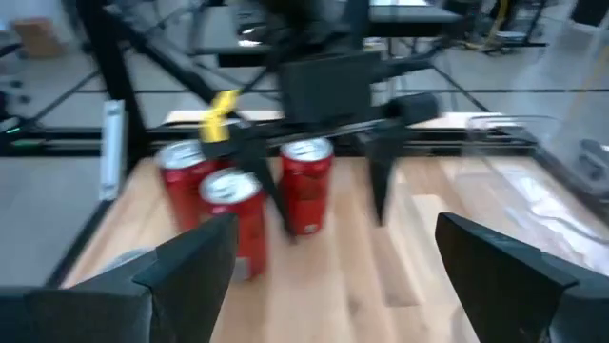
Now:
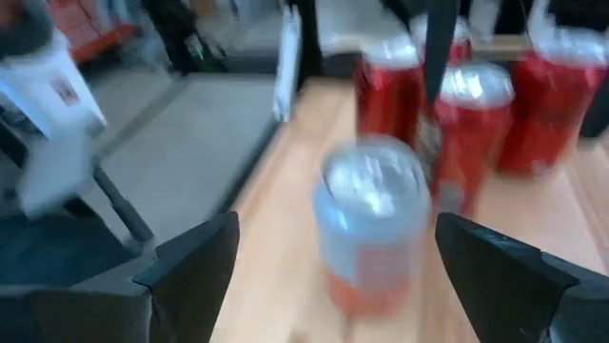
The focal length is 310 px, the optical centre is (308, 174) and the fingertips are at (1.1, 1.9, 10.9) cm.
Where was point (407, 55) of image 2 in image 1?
[195, 156]
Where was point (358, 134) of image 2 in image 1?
[172, 215]
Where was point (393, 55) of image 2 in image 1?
[183, 157]
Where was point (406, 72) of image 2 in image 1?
[195, 170]
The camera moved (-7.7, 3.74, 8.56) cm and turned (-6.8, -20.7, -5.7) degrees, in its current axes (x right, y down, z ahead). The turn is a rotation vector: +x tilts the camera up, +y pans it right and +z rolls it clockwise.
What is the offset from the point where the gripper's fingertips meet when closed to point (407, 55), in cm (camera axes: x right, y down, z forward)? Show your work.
Match in image 1: (195, 156)
Lens distortion: small
With the camera's turn undone = (195, 156) rotated by (6.8, 20.7, 5.7) degrees = (315, 115)
Parallax in x = 315 - 407 = -92 px
Pixels from centre = 315 - 308 = 7 px
Depth = (focal length · move right - pixels from centre · move ahead) / parallax = (310 · (-7.7) - 7 · 8.56) / (-92) = (-2387 - 59.92) / (-92) = -2446.92 / (-92) = 26.6 cm
Right of the camera = (x - centre x) · depth / focal length = (407 - 308) · 26.6 / 310 = 8.5 cm
Down from the camera = (y - centre y) · depth / focal length = (55 - 174) · 26.6 / 310 = -10.2 cm
Offset = (right, down, depth) - fingertips = (8.5, -10.2, 26.6) - (1.1, 1.9, 10.9) = (7.4, -12.1, 15.7) cm
Would closing now pinch that exact spot? no
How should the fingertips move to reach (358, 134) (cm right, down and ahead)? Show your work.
Match in image 1: (172, 215)
Lens distortion: small
With the camera's turn undone = (172, 215) rotated by (6.8, 20.7, 5.7) degrees = (291, 169)
Parallax in x = 291 - 358 = -67 px
Pixels from centre = 291 - 308 = -17 px
Depth = (focal length · move right - pixels from centre · move ahead) / parallax = (310 · (-7.7) - (-17) · 8.56) / (-67) = (-2387 - (-145.52)) / (-67) = -2241.48 / (-67) = 33.5 cm
Right of the camera = (x - centre x) · depth / focal length = (358 - 308) · 33.5 / 310 = 5.4 cm
Down from the camera = (y - centre y) · depth / focal length = (134 - 174) · 33.5 / 310 = -4.3 cm
Offset = (right, down, depth) - fingertips = (5.4, -4.3, 33.5) - (1.1, 1.9, 10.9) = (4.3, -6.2, 22.6) cm
Would closing now pinch that exact spot? no
